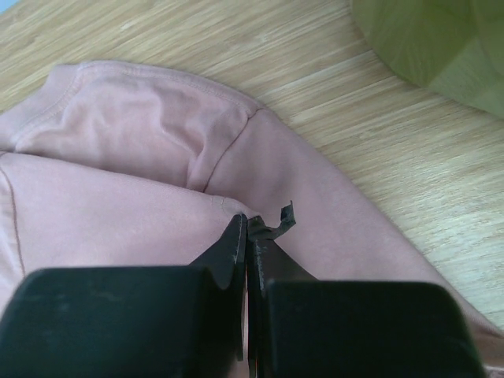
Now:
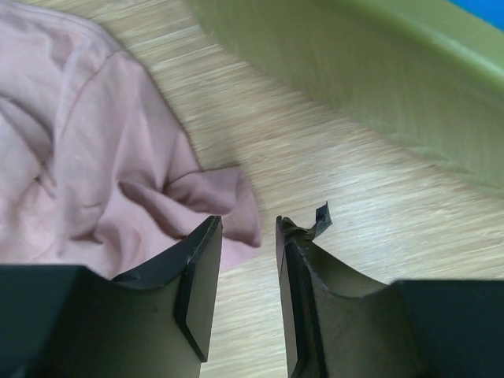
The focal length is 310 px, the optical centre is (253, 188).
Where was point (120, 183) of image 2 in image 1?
moved
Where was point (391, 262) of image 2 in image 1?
out of view
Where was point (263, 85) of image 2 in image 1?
[461, 130]
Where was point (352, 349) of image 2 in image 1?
on the gripper
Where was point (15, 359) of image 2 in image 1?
on the gripper
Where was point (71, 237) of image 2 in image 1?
hidden
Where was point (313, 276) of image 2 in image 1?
on the gripper
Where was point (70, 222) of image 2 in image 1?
hidden
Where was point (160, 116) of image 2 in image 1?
[307, 182]
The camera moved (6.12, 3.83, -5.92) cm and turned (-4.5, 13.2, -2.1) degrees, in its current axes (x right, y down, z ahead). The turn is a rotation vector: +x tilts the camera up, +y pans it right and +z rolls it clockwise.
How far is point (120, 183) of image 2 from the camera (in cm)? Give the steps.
In image 1: it moved, so can't triangulate
Depth ≈ 22.3 cm
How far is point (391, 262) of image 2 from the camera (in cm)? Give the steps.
In image 1: out of view, so can't triangulate
Depth ≈ 24.3 cm
